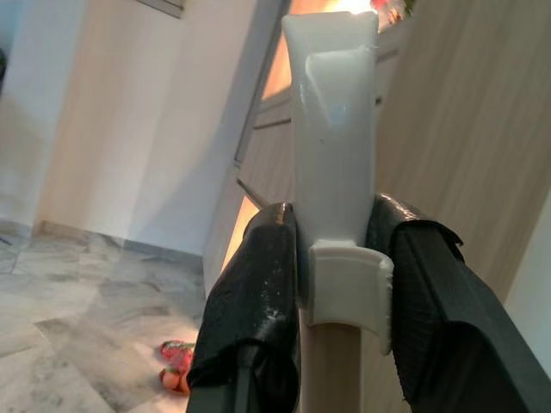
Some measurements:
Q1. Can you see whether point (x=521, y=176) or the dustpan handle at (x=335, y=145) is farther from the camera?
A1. Point (x=521, y=176).

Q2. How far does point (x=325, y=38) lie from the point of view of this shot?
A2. About 8.2 cm.

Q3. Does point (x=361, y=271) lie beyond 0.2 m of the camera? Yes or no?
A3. No.

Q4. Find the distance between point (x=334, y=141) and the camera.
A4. About 7.9 cm.

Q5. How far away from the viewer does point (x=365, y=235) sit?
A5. About 8.1 cm.

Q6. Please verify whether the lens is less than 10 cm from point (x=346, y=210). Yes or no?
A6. Yes.

